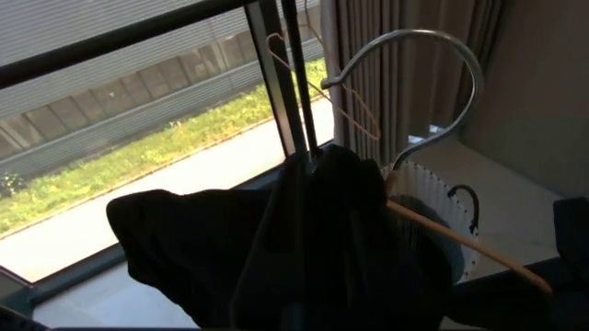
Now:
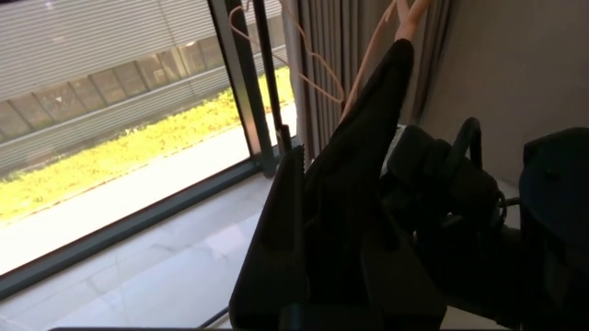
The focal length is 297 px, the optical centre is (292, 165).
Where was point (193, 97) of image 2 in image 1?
[232, 90]
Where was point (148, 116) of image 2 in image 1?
[190, 109]
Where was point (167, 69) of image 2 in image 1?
[208, 63]
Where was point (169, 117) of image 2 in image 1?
[210, 110]
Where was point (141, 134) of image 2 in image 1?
[183, 127]
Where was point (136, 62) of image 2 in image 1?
[179, 57]
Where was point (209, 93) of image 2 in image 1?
[247, 86]
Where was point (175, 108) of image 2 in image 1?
[215, 101]
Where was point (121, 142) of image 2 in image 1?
[166, 135]
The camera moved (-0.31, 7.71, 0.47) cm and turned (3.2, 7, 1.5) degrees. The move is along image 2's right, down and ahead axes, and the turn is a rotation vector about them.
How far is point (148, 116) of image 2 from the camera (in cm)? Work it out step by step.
Same point in image 1: (190, 109)
Lens distortion: small
With the camera's turn undone = (190, 109) rotated by (-3.2, -7, -1.5) degrees = (147, 127)
Disparity in y = 127 - 116 = 11 px
Pixels from centre = 127 - 165 = -38 px
Depth = (focal length × move down - pixels from centre × move ahead) / disparity = (297 × 7.71 - (-38) × 0.47) / 11 = (2289.87 - (-17.86)) / 11 = 2307.73 / 11 = 209.8 cm
